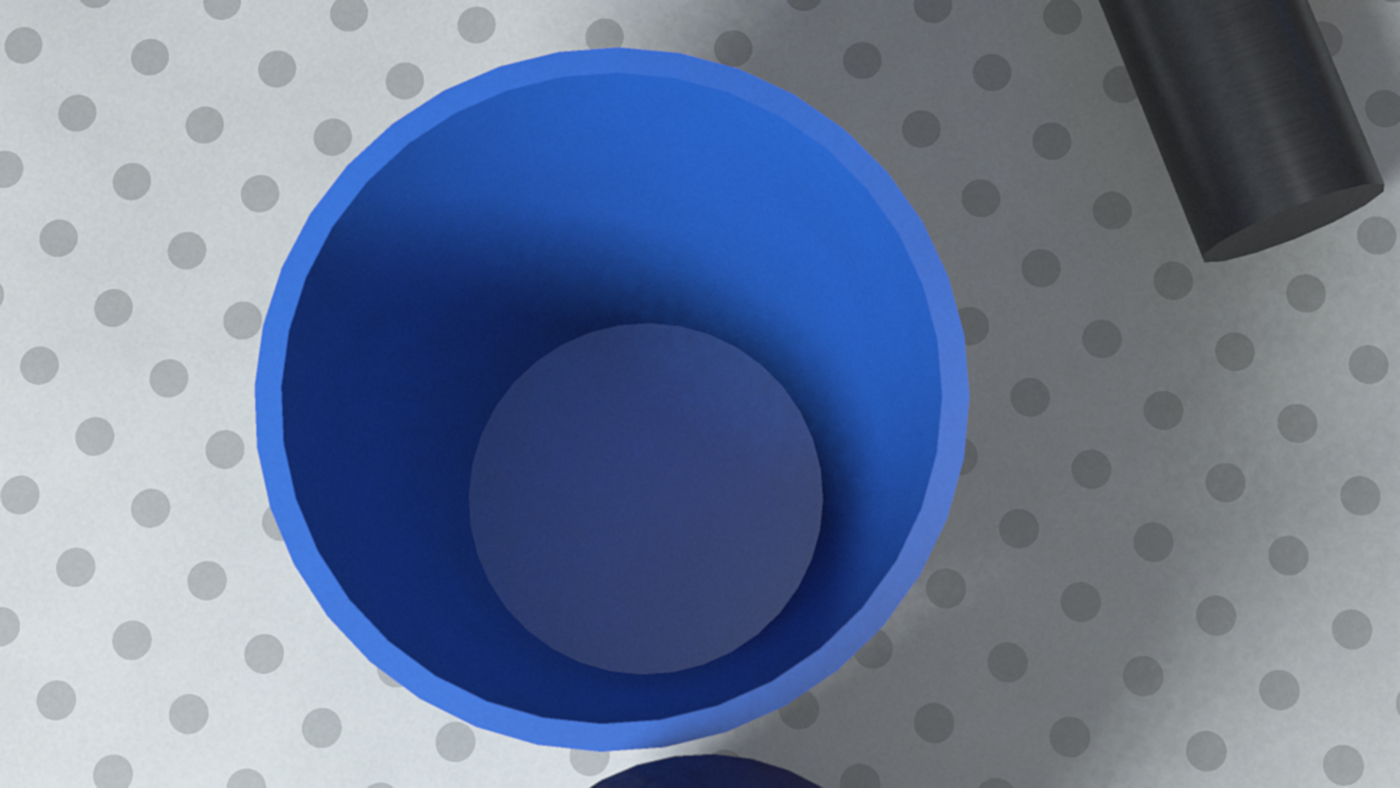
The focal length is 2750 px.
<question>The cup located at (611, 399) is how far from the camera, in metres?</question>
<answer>0.389</answer>
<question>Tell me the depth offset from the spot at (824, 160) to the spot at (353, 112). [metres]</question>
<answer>0.088</answer>
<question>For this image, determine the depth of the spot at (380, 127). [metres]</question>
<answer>0.401</answer>
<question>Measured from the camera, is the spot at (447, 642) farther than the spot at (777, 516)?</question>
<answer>no</answer>
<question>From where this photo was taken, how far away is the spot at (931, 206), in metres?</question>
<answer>0.397</answer>
